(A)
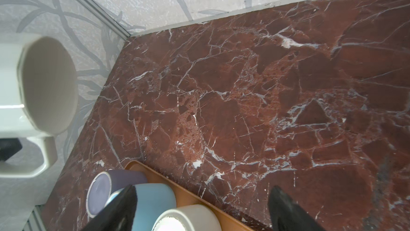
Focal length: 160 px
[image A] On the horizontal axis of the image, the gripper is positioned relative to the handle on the right.
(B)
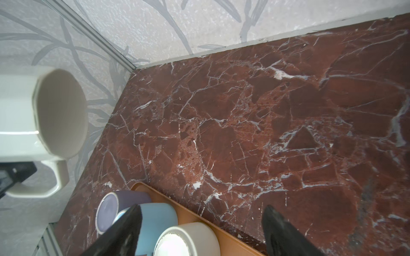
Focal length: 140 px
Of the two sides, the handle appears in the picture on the left.
